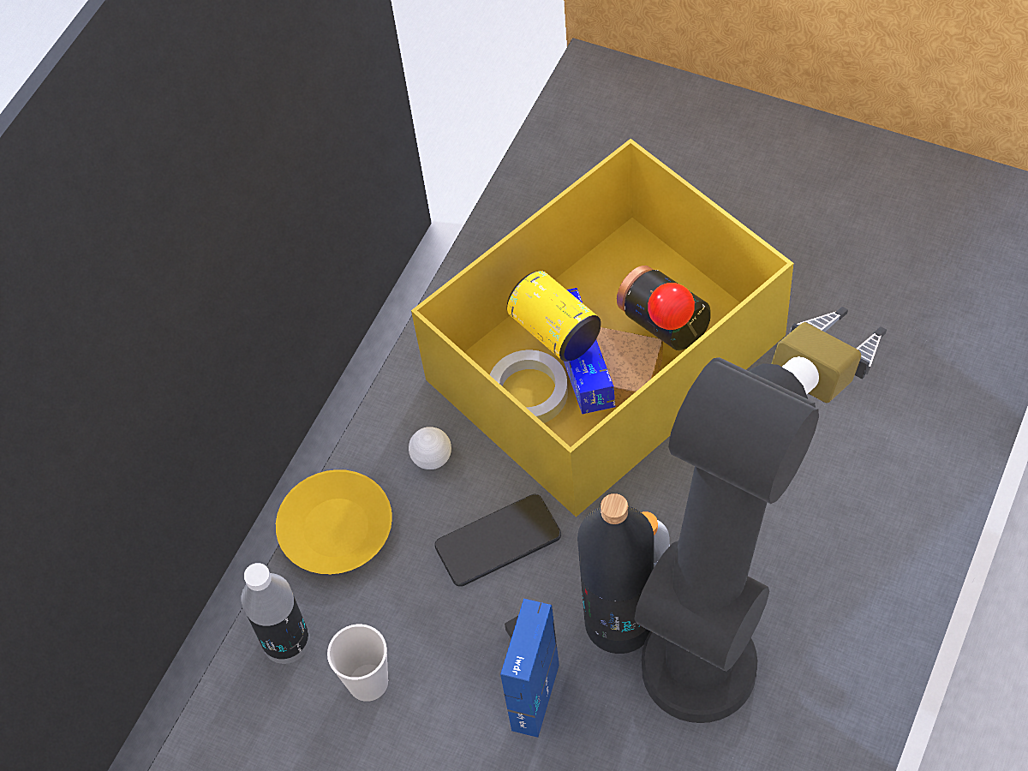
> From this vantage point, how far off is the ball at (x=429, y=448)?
2.30 m.
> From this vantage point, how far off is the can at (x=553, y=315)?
2.27 m.
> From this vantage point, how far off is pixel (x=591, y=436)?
2.16 m.
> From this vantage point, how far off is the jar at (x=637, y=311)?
2.35 m.
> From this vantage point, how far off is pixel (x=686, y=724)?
2.13 m.
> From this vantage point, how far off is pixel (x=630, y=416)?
2.21 m.
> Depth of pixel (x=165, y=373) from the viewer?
2.59 m.
